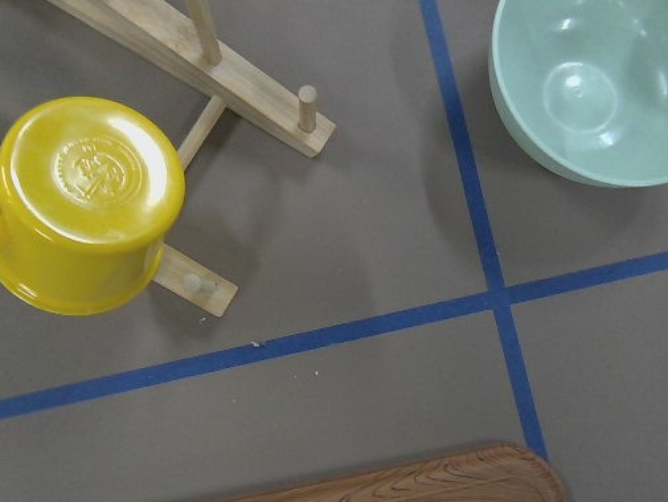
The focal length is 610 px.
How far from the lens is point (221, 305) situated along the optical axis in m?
0.32

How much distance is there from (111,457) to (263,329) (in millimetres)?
102

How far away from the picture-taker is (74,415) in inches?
12.74

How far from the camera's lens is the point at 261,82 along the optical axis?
0.32 meters

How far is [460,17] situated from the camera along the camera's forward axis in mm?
356

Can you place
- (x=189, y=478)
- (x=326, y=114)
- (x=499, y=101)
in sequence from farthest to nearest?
(x=326, y=114) → (x=189, y=478) → (x=499, y=101)

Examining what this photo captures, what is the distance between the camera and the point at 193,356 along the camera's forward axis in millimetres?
329

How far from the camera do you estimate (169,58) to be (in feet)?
1.05

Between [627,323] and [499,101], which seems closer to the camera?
[499,101]

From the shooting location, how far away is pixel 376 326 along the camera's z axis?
0.34 m

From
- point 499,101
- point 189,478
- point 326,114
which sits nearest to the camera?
point 499,101

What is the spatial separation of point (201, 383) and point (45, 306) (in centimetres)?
9.3

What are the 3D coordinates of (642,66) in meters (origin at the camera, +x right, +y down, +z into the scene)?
(0.168, -0.101, 0.332)

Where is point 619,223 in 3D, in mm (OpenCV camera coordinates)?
(163, -16, 346)

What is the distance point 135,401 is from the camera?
12.82 inches

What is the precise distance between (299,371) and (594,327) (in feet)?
0.55

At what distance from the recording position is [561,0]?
1.065 feet

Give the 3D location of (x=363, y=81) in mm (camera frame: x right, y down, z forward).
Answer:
(17, -96, 350)

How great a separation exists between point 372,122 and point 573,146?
0.11 metres

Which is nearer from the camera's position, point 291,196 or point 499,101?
point 499,101

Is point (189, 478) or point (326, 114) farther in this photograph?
point (326, 114)

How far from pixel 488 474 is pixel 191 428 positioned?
15.7 centimetres

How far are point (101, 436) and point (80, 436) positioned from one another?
0.036 feet
